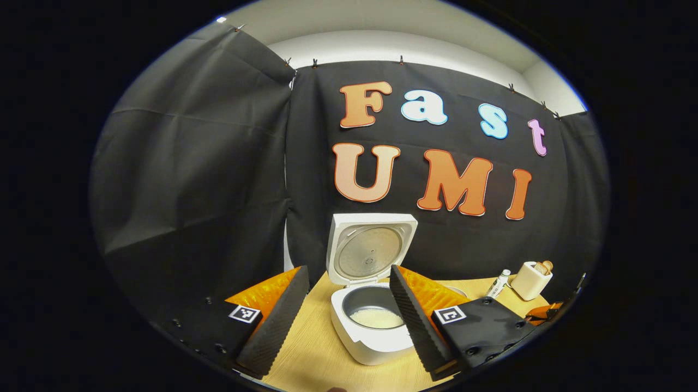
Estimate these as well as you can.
the surface at 424,238 depth from viewpoint - 75.8 cm
the rice cooker at 371,321 depth from viewpoint - 42.5 cm
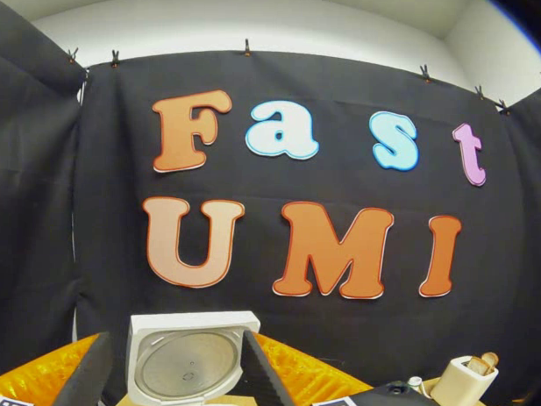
the surface at 182,355 depth from viewpoint - 38.6 cm
the surface at 25,181 depth from viewpoint - 56.6 cm
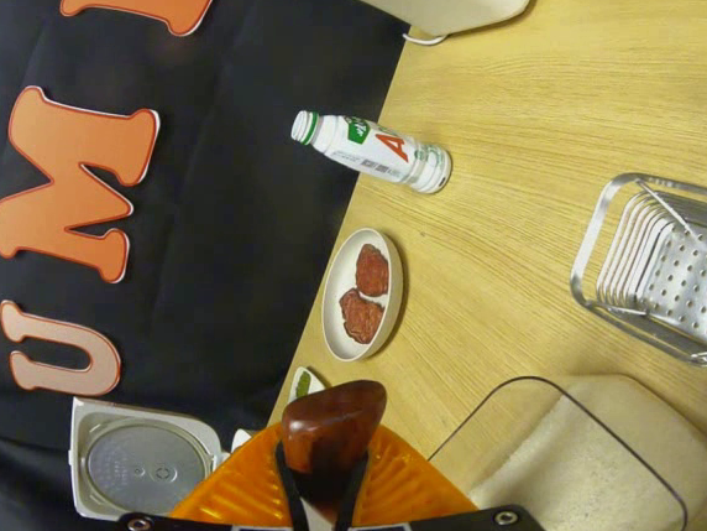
the bottle at 376,150 depth from viewpoint - 40.4 cm
the wooden spoon at 331,426 depth from viewpoint - 9.7 cm
